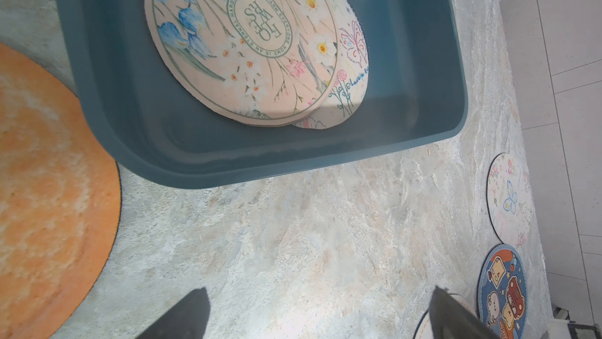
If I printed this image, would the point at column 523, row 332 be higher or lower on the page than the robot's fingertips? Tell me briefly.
In the image, the point at column 523, row 332 appears lower than the robot's fingertips.
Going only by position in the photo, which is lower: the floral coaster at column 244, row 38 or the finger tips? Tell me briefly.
In the photo, the finger tips appear lower than the floral coaster at column 244, row 38.
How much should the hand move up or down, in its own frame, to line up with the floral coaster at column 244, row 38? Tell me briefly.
Move 0.08 meters up.
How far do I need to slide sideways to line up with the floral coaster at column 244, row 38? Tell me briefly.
I'd say 0.07 meters left.
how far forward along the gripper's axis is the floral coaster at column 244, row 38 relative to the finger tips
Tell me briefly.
0.17 meters from the fingertips.
